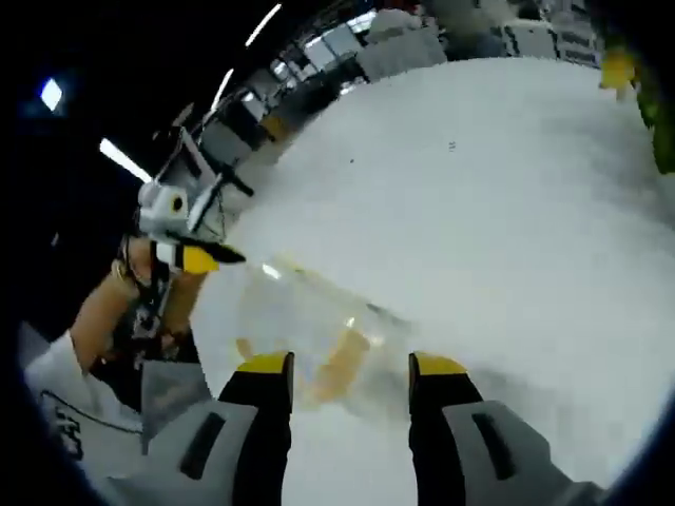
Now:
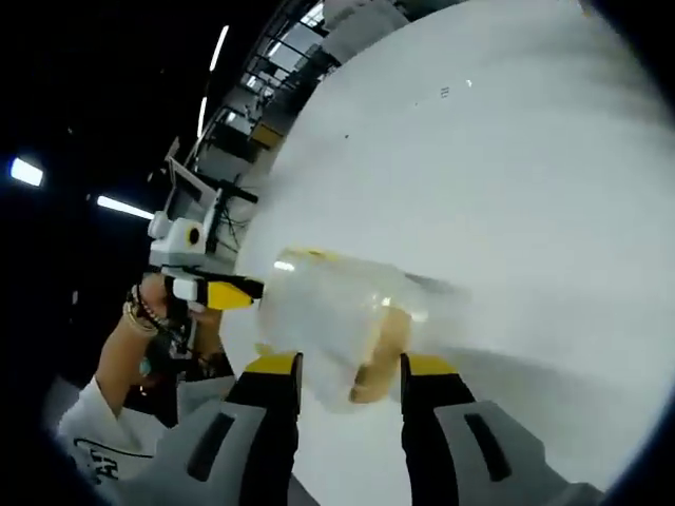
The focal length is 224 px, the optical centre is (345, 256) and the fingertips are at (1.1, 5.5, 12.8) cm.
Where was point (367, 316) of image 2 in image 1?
[334, 332]
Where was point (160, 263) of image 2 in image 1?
[148, 229]
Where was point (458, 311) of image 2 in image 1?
[408, 342]
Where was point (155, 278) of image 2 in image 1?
[142, 242]
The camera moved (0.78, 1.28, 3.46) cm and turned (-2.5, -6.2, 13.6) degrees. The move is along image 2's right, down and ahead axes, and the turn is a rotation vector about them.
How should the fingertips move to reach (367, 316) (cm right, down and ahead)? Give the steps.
Same point in image 1: (334, 332)
Lens distortion: small
Without the rotation = (334, 332) rotated by (2.5, 6.2, -13.6) degrees = (375, 319)
Disparity in x = 375 − 367 = 8 px, too small to triangulate
Depth ≈ 12.9 cm
Right of the camera = (x − centre x) × depth ÷ focal length = (367 − 345) × 12.9 ÷ 224 = 1.3 cm
Down from the camera = (y − centre y) × depth ÷ focal length = (316 − 256) × 12.9 ÷ 224 = 3.5 cm
From the fingertips = (right, down, depth) − fingertips = (1.3, 3.5, 12.9) − (1.1, 5.5, 12.8) = (0.2, -2.0, 0.1) cm
Between the fingers? no
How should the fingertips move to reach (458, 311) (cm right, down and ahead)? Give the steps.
Same point in image 1: (408, 342)
Lens distortion: too large to triangulate
Depth ≈ 15.5 cm
Right of the camera ≈ 8.8 cm
Down from the camera ≈ 4.3 cm
From the fingertips = (right, down, depth) − fingertips = (8.8, 4.3, 15.5) − (1.1, 5.5, 12.8) = (7.7, -1.2, 2.7) cm
Between the fingers? no
